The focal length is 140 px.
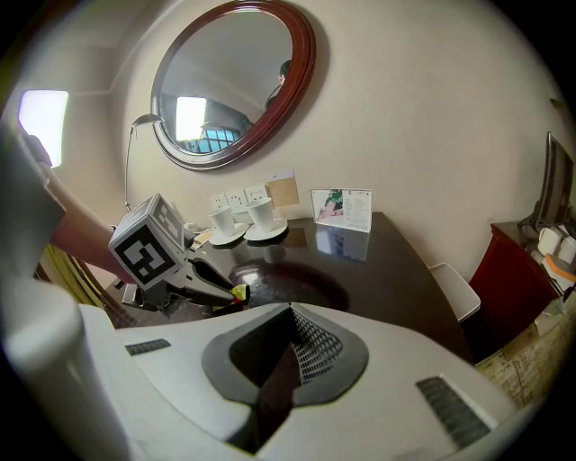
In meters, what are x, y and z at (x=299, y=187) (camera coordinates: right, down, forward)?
(0.034, -0.154, 0.450)

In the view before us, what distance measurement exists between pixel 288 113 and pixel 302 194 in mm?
262

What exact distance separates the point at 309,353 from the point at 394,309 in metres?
0.15

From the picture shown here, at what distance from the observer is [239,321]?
7.4 cm

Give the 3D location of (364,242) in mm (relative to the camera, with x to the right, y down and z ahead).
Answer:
(176, 24, 296)

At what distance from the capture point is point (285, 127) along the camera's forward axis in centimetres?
36.3

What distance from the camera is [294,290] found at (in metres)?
0.23

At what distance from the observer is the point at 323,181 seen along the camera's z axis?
421 millimetres

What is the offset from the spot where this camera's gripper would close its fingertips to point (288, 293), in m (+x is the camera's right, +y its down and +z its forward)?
(0.005, 0.052, 0.115)

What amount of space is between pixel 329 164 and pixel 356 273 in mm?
331

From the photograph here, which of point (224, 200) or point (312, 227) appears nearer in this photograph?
point (312, 227)

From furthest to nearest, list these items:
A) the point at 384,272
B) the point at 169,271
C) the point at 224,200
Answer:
the point at 224,200 > the point at 384,272 > the point at 169,271

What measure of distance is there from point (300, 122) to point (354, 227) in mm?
355

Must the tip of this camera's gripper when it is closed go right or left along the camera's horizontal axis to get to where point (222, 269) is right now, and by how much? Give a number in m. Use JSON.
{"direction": "left", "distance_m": 0.160}

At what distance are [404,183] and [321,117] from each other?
0.33 meters

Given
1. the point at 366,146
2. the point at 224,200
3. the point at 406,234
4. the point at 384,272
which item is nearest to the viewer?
the point at 384,272

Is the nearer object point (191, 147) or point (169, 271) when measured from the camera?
point (169, 271)

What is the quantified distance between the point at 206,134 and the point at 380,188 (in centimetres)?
65.3

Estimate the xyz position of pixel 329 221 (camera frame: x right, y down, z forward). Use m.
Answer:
(0.122, -0.035, 0.397)

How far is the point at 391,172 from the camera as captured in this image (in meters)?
0.35

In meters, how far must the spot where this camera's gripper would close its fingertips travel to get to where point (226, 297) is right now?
0.13

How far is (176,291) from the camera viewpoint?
0.13m

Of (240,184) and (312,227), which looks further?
(240,184)

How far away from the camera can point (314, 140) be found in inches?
14.42

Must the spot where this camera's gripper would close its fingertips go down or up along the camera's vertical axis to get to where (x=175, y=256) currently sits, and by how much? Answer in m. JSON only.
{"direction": "up", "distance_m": 0.030}

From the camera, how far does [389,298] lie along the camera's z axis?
0.544ft

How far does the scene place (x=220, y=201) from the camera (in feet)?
1.77
